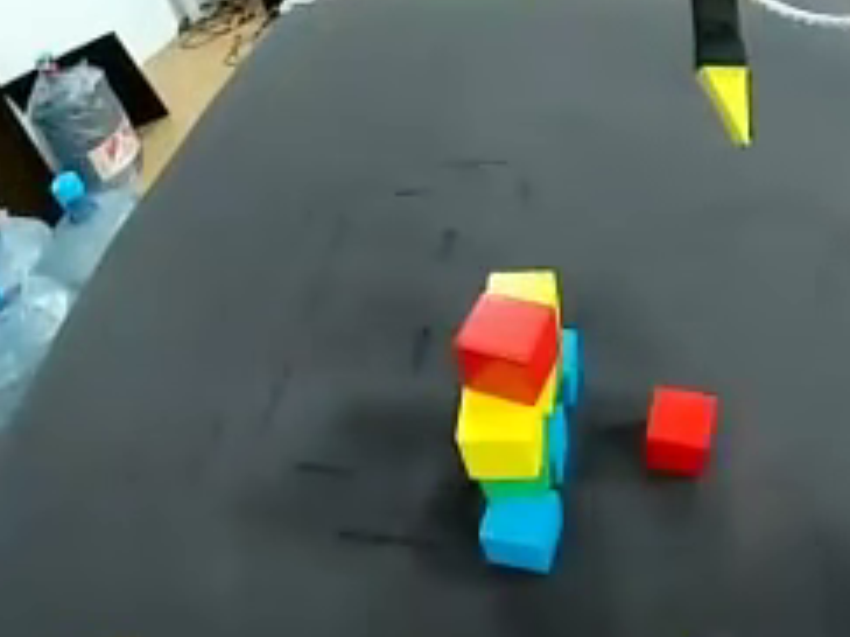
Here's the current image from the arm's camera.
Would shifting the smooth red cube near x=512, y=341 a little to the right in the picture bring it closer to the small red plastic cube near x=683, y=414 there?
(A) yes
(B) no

A

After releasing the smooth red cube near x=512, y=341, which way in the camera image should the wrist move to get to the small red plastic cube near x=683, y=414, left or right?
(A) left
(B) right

B

